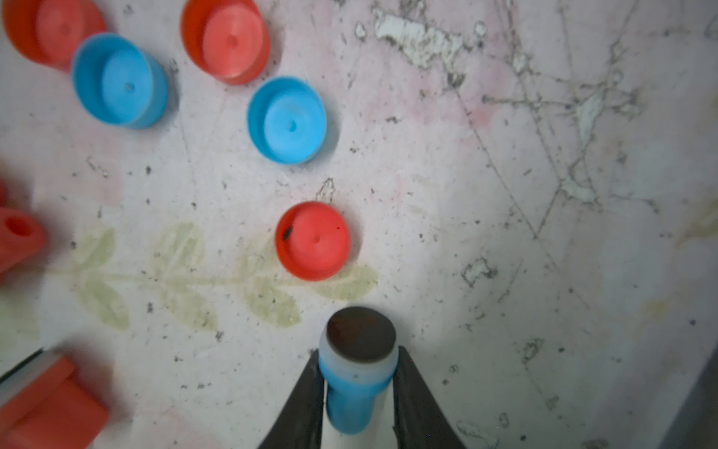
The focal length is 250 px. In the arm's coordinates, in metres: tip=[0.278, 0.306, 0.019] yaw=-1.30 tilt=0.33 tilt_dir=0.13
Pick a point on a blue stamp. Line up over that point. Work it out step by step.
Blue stamp: at (359, 373)
Going straight down, the gripper lands at: (357, 362)
Offset right in the image ≈ 0.000 m
Offset up in the image ≈ 0.010 m (measured parallel to the ground, though from here the point appears below the landing spot)
Image right, in the arm's axes = (cos(yaw), sin(yaw)) = (cos(-1.30), sin(-1.30)) = (0.267, -0.964)
Image up, in the arm's axes = (-sin(yaw), cos(yaw)) = (0.964, 0.267)
Move = offset right × image right + offset up × image up = 0.000 × (0.267, -0.964) + 0.010 × (0.964, 0.267) = (0.010, 0.003) m
New position = tip + move = (0.278, 0.306) + (0.010, 0.003) = (0.288, 0.309) m
Distance to move = √(0.010² + 0.003²) = 0.010 m
Lined up to begin with (within 0.02 m)? 0.010 < 0.02, so yes
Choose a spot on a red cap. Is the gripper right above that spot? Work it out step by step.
Red cap: at (313, 241)
Going straight down, the gripper lands at: (357, 362)
Offset right in the image ≈ -0.016 m
Offset up in the image ≈ 0.043 m
Image right, in the arm's axes = (cos(yaw), sin(yaw)) = (cos(-1.30), sin(-1.30)) = (0.267, -0.964)
Image up, in the arm's axes = (-sin(yaw), cos(yaw)) = (0.964, 0.267)
Move = offset right × image right + offset up × image up = -0.016 × (0.267, -0.964) + 0.043 × (0.964, 0.267) = (0.037, 0.027) m
New position = tip + move = (0.278, 0.306) + (0.037, 0.027) = (0.315, 0.333) m
Distance to move = √(0.037² + 0.027²) = 0.046 m
Lined up (within 0.02 m)? 0.046 ≥ 0.02, so no
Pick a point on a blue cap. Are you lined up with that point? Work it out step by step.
Blue cap: at (288, 120)
Going straight down, the gripper lands at: (357, 362)
Offset right in the image ≈ -0.025 m
Offset up in the image ≈ 0.083 m
Image right, in the arm's axes = (cos(yaw), sin(yaw)) = (cos(-1.30), sin(-1.30)) = (0.267, -0.964)
Image up, in the arm's axes = (-sin(yaw), cos(yaw)) = (0.964, 0.267)
Move = offset right × image right + offset up × image up = -0.025 × (0.267, -0.964) + 0.083 × (0.964, 0.267) = (0.073, 0.046) m
New position = tip + move = (0.278, 0.306) + (0.073, 0.046) = (0.351, 0.352) m
Distance to move = √(0.073² + 0.046²) = 0.086 m
Lined up (within 0.02 m)? 0.086 ≥ 0.02, so no
